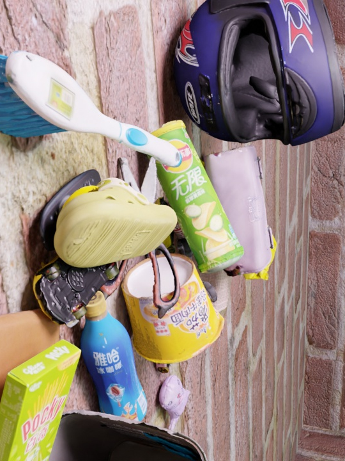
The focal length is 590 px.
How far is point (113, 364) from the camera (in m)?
0.726
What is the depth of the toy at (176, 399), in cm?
105.1
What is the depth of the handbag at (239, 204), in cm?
95.3
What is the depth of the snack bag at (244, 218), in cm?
110.2
